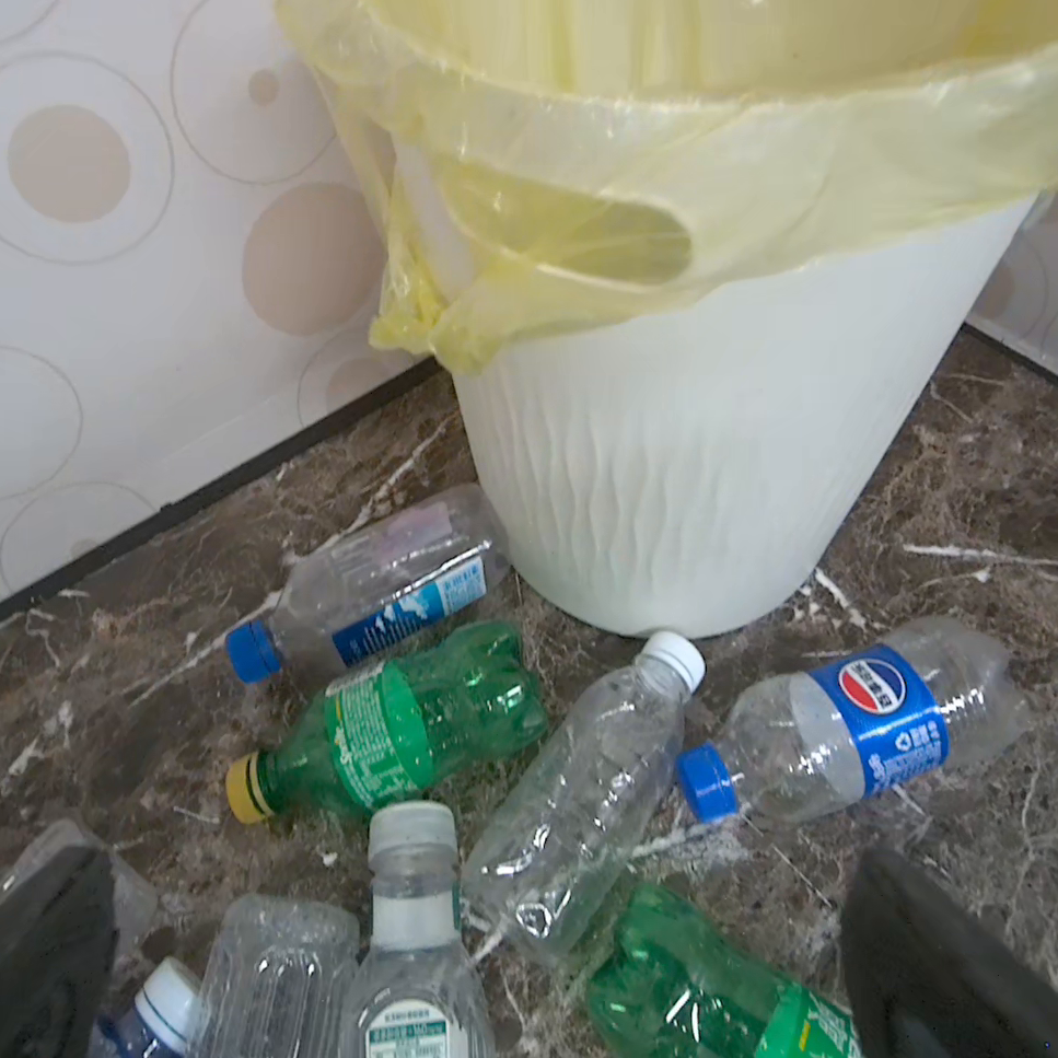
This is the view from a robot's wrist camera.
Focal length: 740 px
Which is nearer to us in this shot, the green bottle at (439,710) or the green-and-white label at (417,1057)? green-and-white label
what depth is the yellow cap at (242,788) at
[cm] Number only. 36.3
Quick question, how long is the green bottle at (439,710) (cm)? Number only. 16.2
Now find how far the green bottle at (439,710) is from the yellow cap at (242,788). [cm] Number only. 10.8
